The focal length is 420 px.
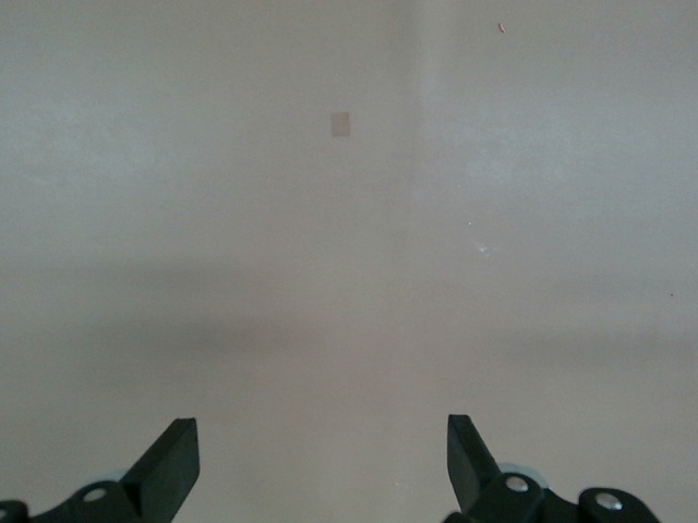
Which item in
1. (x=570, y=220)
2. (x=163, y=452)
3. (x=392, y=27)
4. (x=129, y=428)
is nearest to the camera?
(x=163, y=452)

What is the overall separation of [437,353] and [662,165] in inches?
15.22

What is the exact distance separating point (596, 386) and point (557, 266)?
187 millimetres

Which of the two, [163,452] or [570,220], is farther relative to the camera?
[570,220]

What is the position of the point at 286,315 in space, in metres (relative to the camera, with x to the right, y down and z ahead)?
(-0.090, 0.067, 0.574)

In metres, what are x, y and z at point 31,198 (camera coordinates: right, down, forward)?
(-0.416, -0.087, 0.543)

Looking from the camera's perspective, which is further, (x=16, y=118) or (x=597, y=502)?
(x=16, y=118)

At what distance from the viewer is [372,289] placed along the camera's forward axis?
570 mm

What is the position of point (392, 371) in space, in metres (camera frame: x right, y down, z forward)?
(0.055, 0.146, 0.589)

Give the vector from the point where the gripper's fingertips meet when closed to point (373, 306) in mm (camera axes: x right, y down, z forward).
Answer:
(39, -7, 409)

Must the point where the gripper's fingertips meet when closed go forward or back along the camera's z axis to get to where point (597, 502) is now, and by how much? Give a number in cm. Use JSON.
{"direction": "back", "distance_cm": 7.0}

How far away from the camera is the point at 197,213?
55.0 centimetres

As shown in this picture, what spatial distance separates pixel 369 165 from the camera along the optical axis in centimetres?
54.4

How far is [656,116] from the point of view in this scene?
0.540 m

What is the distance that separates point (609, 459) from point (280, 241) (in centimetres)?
57.2

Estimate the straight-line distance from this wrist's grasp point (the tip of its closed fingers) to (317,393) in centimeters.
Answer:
44.6

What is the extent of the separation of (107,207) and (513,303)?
0.554 metres

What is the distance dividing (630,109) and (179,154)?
0.582m

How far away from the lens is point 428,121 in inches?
21.12

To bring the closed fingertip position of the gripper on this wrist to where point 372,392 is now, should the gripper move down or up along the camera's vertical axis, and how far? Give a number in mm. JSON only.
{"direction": "down", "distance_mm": 116}

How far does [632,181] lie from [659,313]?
189 millimetres

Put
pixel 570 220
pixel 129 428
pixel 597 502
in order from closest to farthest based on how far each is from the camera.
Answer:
pixel 597 502
pixel 570 220
pixel 129 428

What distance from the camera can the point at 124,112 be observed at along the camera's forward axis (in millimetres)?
528

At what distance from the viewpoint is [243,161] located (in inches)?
21.28

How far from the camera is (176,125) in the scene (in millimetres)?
532

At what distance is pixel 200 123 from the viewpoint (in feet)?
1.745

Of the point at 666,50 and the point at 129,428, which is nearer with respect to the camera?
the point at 666,50
